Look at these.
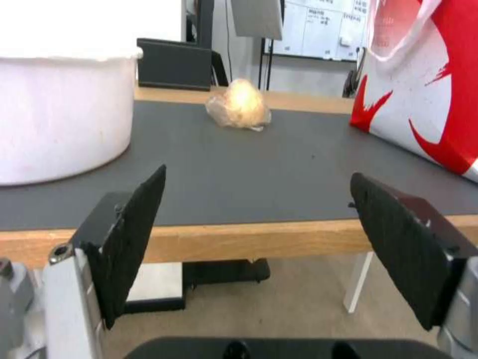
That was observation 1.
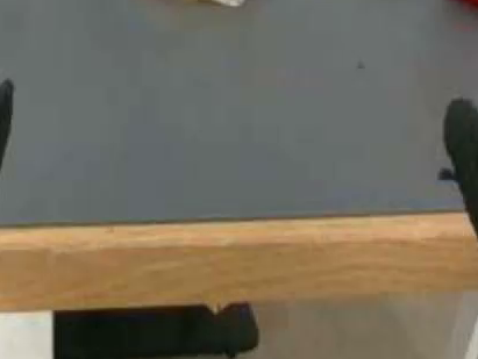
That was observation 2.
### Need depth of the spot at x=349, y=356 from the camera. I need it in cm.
about 138.8 centimetres

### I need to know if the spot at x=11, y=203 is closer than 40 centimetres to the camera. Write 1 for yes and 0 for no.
1

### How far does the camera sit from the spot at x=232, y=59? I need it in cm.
about 35.6 centimetres

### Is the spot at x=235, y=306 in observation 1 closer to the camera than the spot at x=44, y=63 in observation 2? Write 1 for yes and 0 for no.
0

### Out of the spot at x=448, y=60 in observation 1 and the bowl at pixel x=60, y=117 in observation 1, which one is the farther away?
the spot at x=448, y=60 in observation 1

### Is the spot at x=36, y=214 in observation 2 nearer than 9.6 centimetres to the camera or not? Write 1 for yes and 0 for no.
0

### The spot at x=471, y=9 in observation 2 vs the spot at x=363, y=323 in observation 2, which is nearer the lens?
the spot at x=471, y=9 in observation 2

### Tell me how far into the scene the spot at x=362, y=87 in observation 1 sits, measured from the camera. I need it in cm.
about 49.8 centimetres

